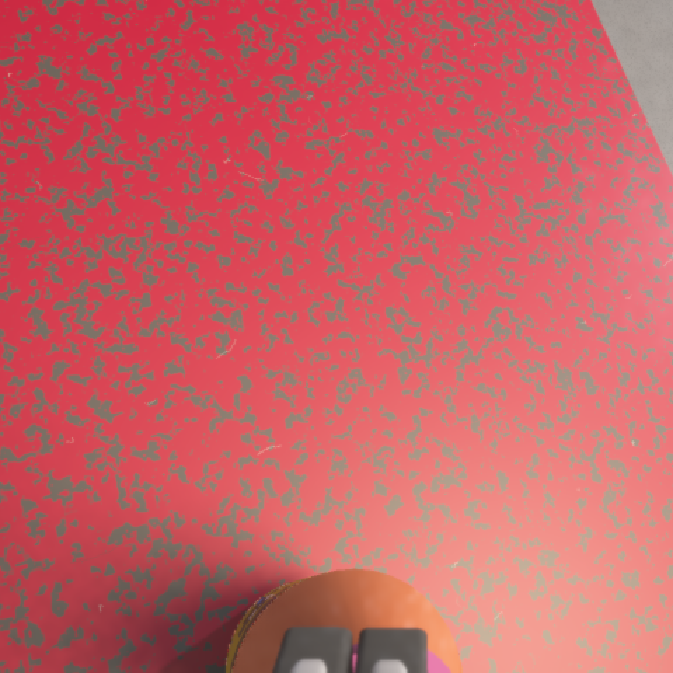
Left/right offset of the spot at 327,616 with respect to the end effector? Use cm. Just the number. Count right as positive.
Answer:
-1.3
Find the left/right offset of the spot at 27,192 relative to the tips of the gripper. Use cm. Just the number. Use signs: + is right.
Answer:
-17.2
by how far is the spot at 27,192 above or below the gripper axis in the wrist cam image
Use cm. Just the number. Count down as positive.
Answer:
-6.9
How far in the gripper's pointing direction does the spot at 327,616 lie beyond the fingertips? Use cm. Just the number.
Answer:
6.0
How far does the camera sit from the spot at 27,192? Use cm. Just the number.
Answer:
31.8
